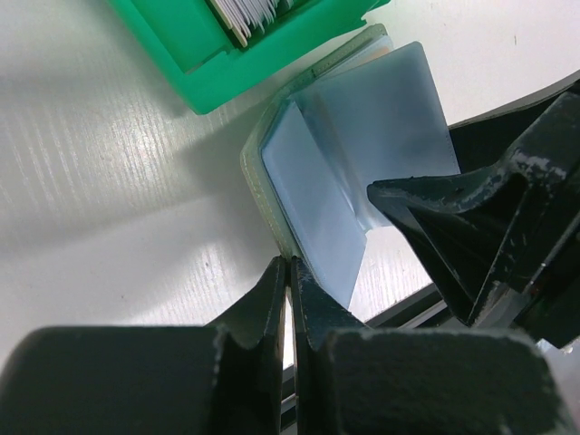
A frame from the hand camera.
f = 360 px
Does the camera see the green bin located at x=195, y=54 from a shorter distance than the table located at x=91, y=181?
Yes.
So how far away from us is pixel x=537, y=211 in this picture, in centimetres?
7.6 centimetres.
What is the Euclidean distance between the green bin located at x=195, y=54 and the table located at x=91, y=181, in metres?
0.068 metres.
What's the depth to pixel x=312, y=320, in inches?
3.2 inches.
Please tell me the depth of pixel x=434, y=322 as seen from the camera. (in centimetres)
28.6 centimetres.
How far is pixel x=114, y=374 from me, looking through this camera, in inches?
1.2 inches.
